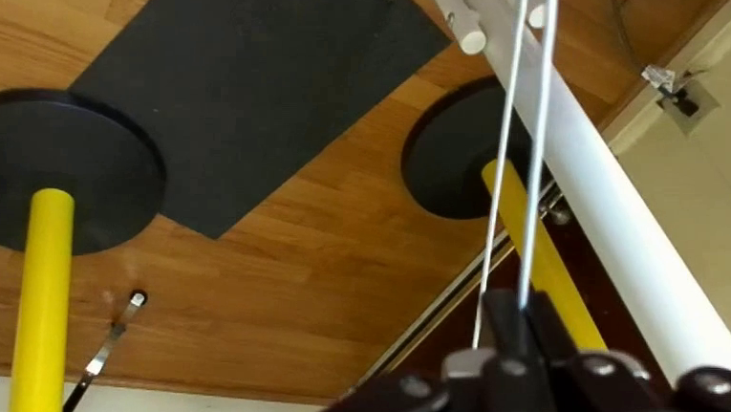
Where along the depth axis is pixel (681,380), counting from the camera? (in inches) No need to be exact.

Approx. 5 inches

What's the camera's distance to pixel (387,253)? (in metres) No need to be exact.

Approx. 1.60 metres

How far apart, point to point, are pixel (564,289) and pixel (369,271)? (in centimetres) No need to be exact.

Approx. 58 centimetres

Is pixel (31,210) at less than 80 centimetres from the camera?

Nope

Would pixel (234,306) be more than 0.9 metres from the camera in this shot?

Yep

